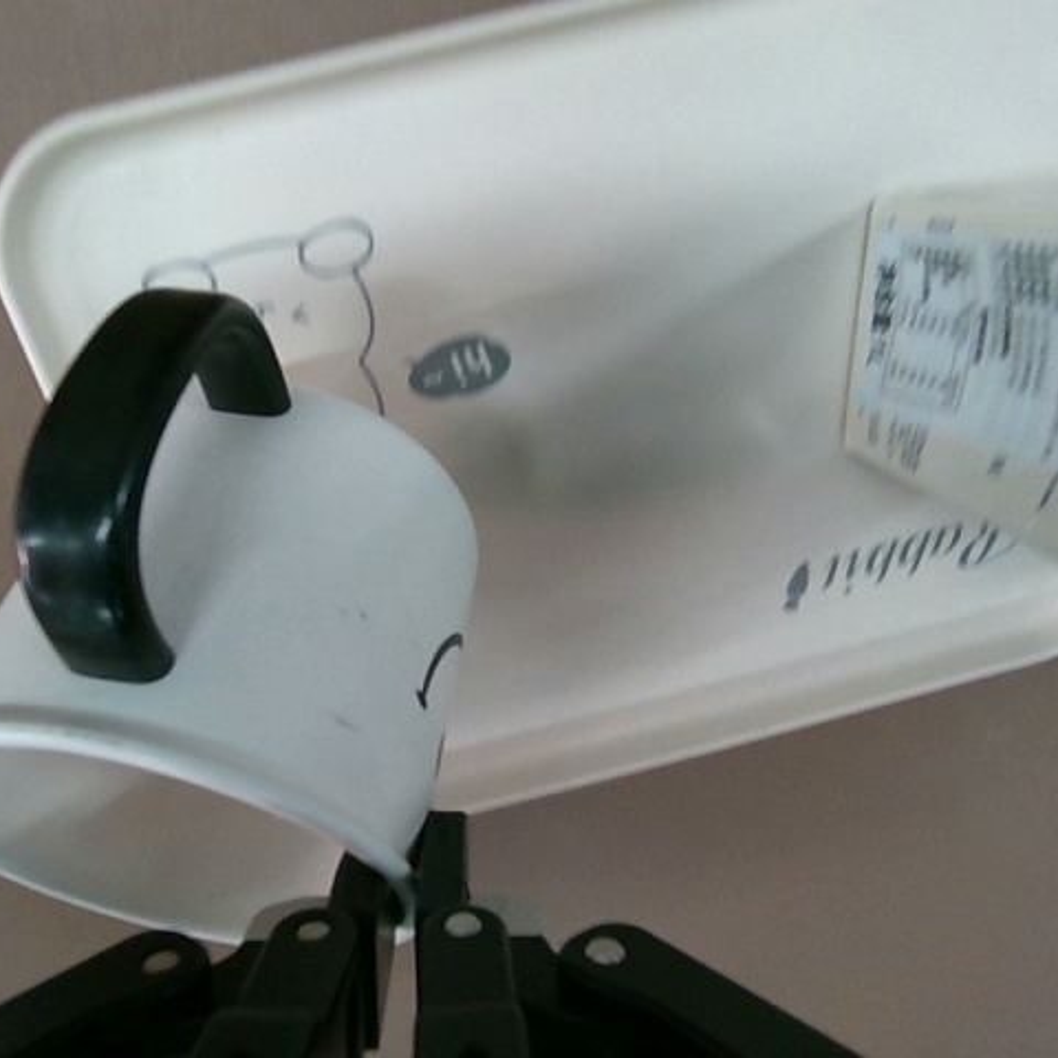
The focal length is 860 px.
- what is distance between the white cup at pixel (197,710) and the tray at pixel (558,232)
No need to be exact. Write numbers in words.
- sixteen centimetres
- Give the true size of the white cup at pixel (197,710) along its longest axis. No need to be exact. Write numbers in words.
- eleven centimetres
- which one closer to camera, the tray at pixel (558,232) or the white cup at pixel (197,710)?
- the white cup
